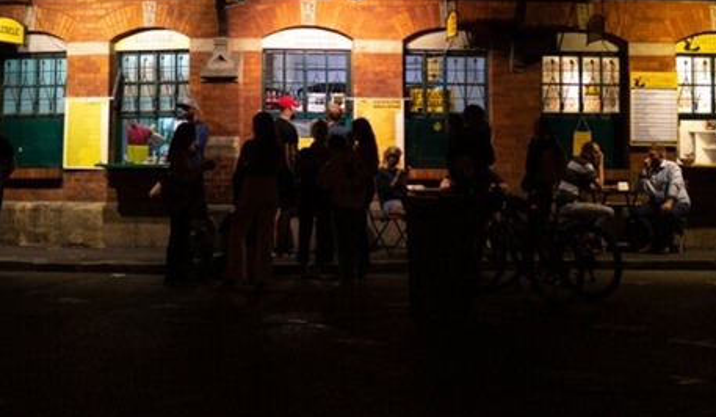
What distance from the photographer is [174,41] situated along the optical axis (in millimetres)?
19587

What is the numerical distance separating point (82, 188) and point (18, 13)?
118 inches

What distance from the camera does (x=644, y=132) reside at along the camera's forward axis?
19651 millimetres

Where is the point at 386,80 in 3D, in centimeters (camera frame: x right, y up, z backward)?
(43, 197, -1924)

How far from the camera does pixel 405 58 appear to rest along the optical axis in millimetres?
19416

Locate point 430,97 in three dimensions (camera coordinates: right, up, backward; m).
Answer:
(1.12, 1.72, -19.47)

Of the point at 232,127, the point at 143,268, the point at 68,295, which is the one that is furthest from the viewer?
the point at 232,127

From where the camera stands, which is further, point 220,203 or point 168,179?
point 220,203

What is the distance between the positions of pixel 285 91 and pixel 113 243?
355cm

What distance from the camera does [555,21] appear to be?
19.4m

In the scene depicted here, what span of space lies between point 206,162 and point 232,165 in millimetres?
2269

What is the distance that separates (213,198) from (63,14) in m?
3.91

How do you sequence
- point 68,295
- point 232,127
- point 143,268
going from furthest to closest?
point 232,127 > point 143,268 > point 68,295

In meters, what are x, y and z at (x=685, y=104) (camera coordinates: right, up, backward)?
(5.28, 1.68, -20.09)

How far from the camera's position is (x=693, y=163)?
65.0 ft

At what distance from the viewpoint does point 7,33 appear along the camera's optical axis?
763 inches

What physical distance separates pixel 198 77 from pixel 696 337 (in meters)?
11.1

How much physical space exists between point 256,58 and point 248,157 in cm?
593

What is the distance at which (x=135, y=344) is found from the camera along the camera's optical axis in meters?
9.51

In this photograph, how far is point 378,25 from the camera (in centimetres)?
1919

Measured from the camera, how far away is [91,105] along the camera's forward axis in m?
19.8

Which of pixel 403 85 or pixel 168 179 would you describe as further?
pixel 403 85
